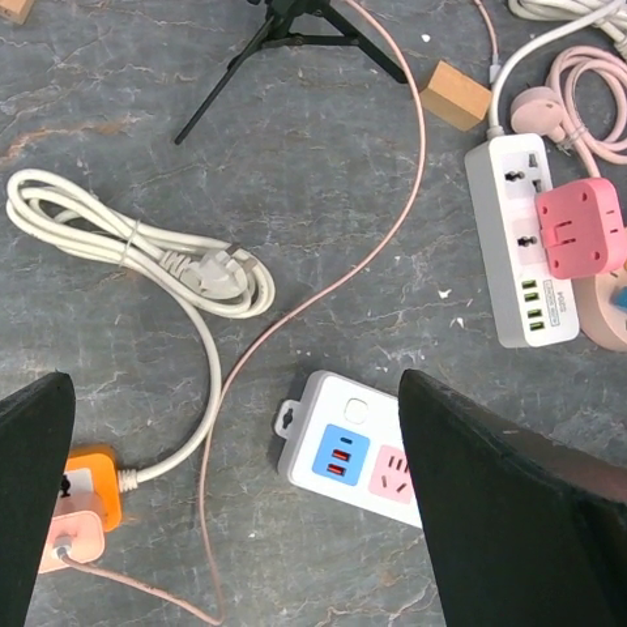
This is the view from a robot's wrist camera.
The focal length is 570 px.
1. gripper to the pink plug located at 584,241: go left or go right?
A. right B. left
A
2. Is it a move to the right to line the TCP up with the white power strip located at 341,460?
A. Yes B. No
A
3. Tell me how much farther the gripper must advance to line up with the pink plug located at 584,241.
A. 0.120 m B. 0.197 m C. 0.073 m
B
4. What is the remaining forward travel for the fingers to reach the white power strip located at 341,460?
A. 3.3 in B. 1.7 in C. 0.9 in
A
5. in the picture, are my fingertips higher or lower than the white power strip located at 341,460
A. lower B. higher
B
